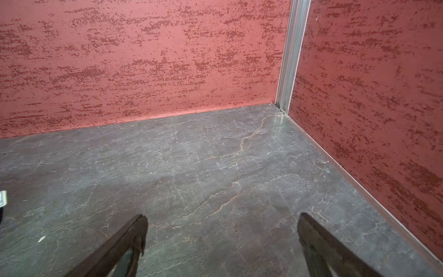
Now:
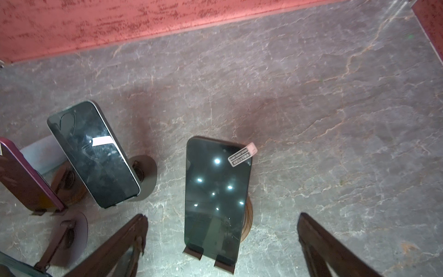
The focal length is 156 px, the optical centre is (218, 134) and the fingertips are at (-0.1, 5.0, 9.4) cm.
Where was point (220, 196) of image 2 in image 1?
out of view
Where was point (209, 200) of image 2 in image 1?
out of view
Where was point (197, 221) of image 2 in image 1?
out of view
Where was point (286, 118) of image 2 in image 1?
[179, 195]
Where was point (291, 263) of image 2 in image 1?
out of view
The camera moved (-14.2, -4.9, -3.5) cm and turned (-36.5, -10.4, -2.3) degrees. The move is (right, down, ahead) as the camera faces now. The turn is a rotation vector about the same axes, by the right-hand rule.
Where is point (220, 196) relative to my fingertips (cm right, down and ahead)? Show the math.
In image 1: out of view, so can't triangulate
Depth by eye: about 17.0 cm
Right of the camera: about 0.2 cm
Down from the camera: about 6.3 cm
From the fingertips = (right, down, depth) - fingertips = (0.2, 6.3, 17.0) - (-0.1, 5.0, 9.4) = (0.3, 1.3, 7.6) cm
Between the fingers? no
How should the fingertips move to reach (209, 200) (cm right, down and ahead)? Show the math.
In image 1: out of view, so can't triangulate
Depth by eye: about 17.6 cm
Right of the camera: about -1.0 cm
Down from the camera: about 7.0 cm
From the fingertips = (right, down, depth) - fingertips = (-1.0, 7.0, 17.6) - (-0.1, 5.0, 9.4) = (-0.9, 2.0, 8.2) cm
Between the fingers? no
